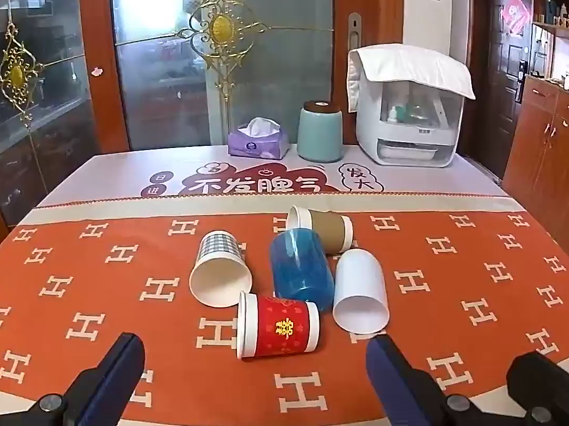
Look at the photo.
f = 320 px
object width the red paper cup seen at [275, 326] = 5.7 centimetres
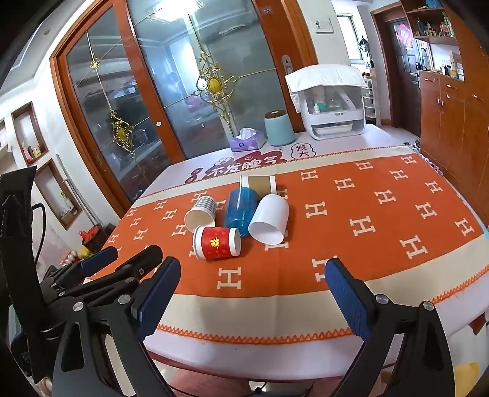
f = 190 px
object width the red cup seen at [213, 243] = 6.0 centimetres
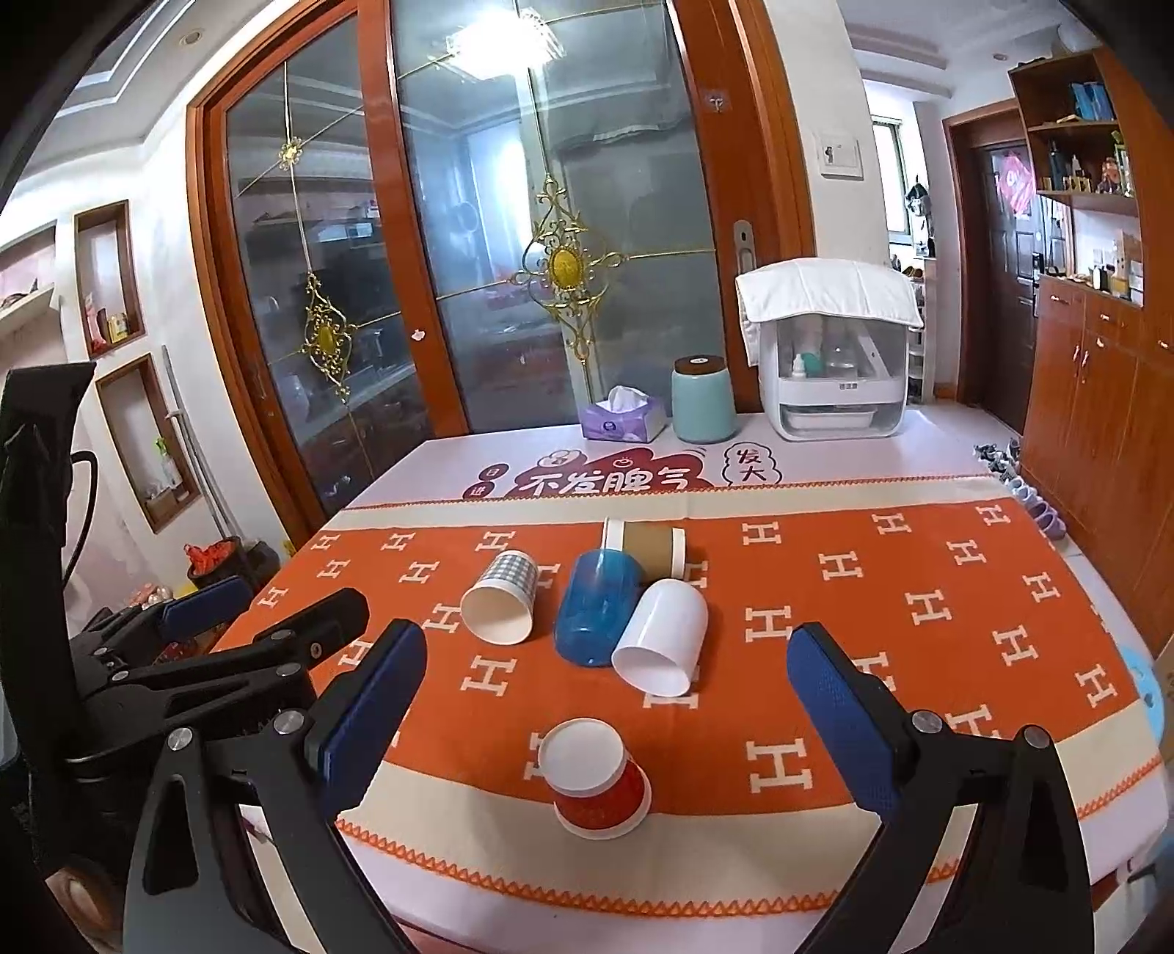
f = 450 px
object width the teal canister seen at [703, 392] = 10.6 centimetres
